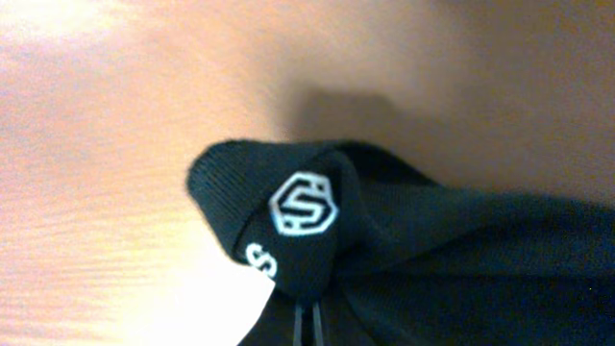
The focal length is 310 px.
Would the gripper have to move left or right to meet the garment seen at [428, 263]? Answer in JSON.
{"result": "right"}
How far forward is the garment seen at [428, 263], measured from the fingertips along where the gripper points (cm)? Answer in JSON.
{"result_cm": 1.5}
